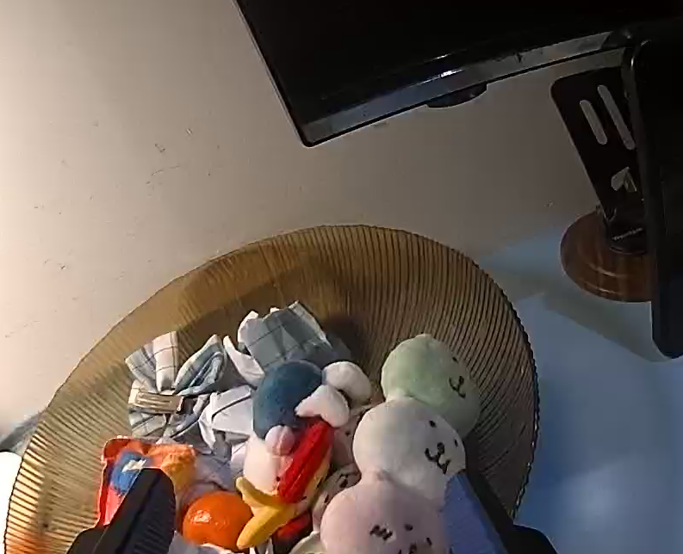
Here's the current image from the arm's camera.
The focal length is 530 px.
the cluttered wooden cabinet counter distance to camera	Not in frame.
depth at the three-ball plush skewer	177 millimetres.
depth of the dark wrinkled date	Dark wrinkled date not visible.
